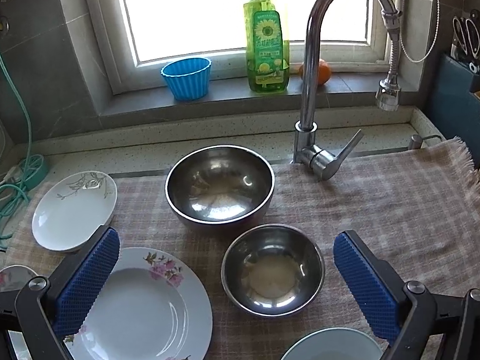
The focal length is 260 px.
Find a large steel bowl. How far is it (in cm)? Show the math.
Location: (219, 183)
Edges: (165, 186), (274, 186)
Span in the image = 274 - 165 = 109 px
Physical span ≈ 14.5 cm
Depth = focal length * physical span / span in the image = 260 * 14.5 / 109 = 34.6 cm
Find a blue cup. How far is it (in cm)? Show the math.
Location: (185, 77)
Edges: (166, 83), (209, 76)
Span in the image = sqrt((209 - 166)^2 + (83 - 76)^2) = 44 px
Physical span ≈ 9.4 cm
Depth = focal length * physical span / span in the image = 260 * 9.4 / 44 = 55.5 cm
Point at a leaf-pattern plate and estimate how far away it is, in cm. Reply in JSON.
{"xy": [72, 210], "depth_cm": 41.6}
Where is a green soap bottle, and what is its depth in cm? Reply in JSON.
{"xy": [264, 33], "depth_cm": 46.2}
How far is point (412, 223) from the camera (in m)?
0.32
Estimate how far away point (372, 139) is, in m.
0.52
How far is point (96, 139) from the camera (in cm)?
59.3
